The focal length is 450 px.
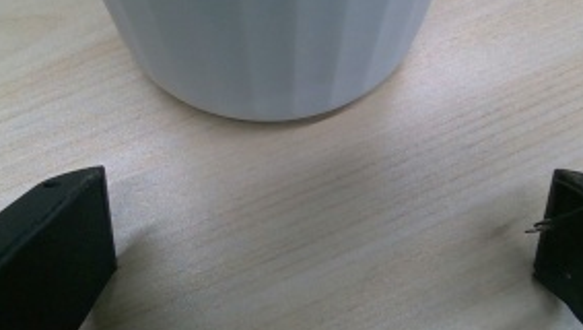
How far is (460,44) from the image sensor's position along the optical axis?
5.10 inches

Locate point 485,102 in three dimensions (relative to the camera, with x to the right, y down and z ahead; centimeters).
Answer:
(5.2, -1.7, 12.1)

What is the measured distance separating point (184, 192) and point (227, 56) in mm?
37

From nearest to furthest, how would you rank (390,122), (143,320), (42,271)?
(42,271) < (143,320) < (390,122)

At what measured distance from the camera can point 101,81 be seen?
0.407ft

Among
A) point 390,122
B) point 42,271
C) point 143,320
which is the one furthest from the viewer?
point 390,122

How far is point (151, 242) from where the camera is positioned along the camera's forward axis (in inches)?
4.13

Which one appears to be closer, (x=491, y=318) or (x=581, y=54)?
(x=491, y=318)

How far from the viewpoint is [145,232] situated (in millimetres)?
106

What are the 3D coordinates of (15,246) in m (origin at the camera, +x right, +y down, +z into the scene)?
(-0.038, 0.011, 0.060)

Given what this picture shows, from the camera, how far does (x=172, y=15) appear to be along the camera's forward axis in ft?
0.27

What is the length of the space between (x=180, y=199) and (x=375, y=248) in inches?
1.91

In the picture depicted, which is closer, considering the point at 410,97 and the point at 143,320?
the point at 143,320

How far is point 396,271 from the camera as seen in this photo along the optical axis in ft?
0.34

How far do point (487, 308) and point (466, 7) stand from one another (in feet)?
0.29

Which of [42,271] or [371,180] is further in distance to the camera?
[371,180]

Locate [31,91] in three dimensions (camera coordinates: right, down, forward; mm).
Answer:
(-72, -20, 122)

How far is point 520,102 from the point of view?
0.12 meters

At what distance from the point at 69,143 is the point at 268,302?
6.6 centimetres

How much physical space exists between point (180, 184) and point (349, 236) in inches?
1.70

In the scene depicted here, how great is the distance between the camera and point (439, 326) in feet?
0.32

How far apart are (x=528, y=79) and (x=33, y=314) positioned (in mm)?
128

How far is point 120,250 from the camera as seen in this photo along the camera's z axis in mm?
104
